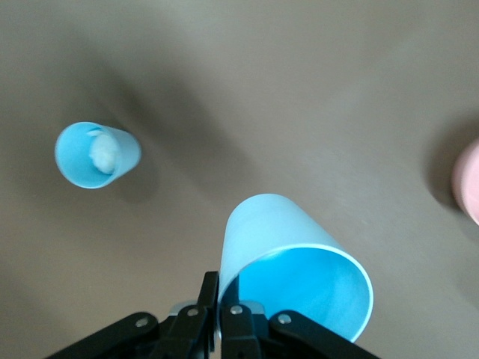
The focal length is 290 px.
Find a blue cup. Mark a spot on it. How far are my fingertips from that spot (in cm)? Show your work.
Where the fingertips would meet: pixel (222, 286), depth: about 16.4 cm
Blue cup: pixel (290, 265), depth: about 20.9 cm
Forward = object depth - fingertip depth = 20.9 - 16.4 = 4.5 cm
Right of the fingertips: about 4.6 cm
Down from the fingertips: about 0.2 cm
Straight-line distance = sqrt(forward^2 + right^2 + down^2) = sqrt(4.5^2 + 4.6^2 + 0.2^2) = 6.4 cm
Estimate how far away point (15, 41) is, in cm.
39.2
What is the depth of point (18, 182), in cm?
42.9
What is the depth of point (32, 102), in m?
0.406
